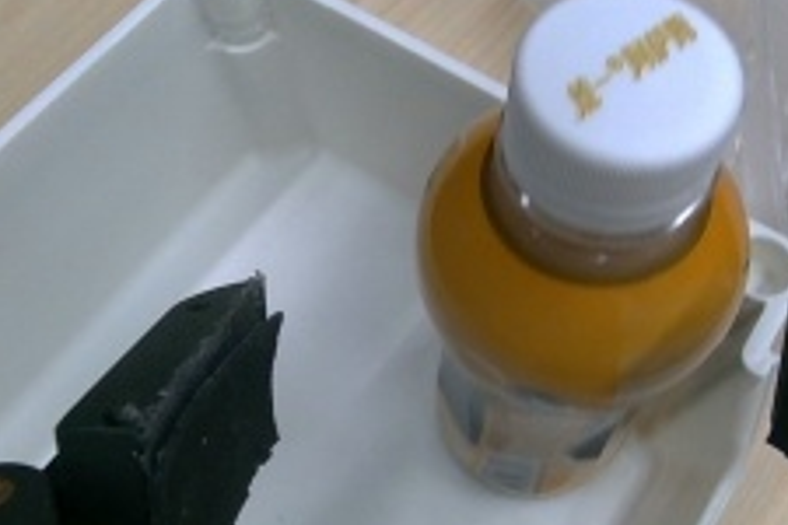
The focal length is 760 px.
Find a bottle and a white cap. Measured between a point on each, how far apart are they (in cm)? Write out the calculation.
Bottle: at (579, 218), depth: about 10.3 cm
White cap: at (625, 75), depth: about 9.5 cm
Difference across the image: about 1.8 cm
Depth difference = 10.3 - 9.5 = 0.8 cm
Total distance = sqrt(difference across the image^2 + depth difference^2) = sqrt(1.8^2 + 0.8^2) = 2.0 cm
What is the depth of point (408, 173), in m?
0.264
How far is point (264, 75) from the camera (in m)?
0.253
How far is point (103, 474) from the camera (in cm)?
6.8
